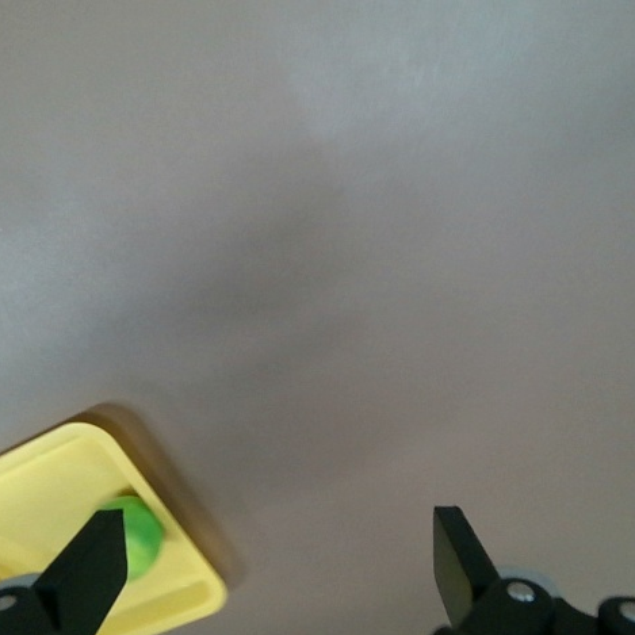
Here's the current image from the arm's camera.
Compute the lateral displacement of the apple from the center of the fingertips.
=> 16.2 cm to the left
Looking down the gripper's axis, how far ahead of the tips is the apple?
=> 33.9 cm
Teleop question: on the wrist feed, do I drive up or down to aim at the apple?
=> down
